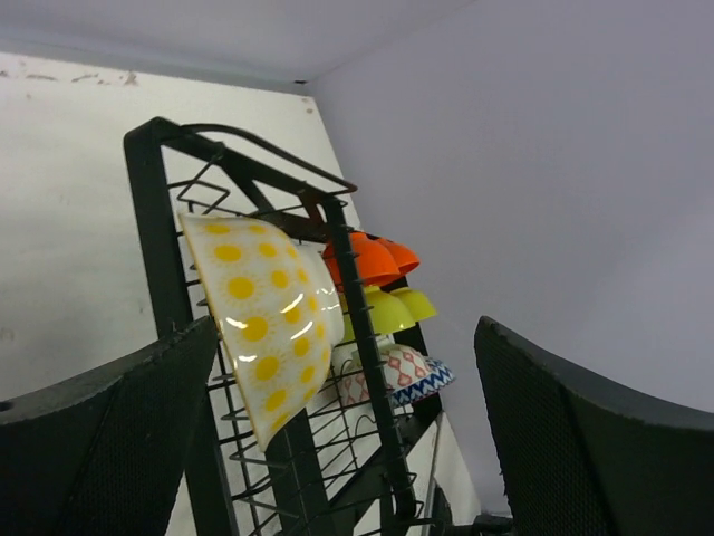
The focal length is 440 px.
In the real scene, the spot at pixel 378,87 and the spot at pixel 63,24 are separated by 21.5 in, point to point.
From the viewpoint of this photo, the spot at pixel 415,233 is 33.4 in away.
From the viewpoint of this photo, the spot at pixel 490,218 is 31.6 in away.
From where the picture was taken, the spot at pixel 407,192 is about 32.5 in away.
The spot at pixel 610,21 is at a depth of 25.9 in.
The estimated distance from the spot at pixel 234,260 to the spot at pixel 407,192 is 27.0 in.
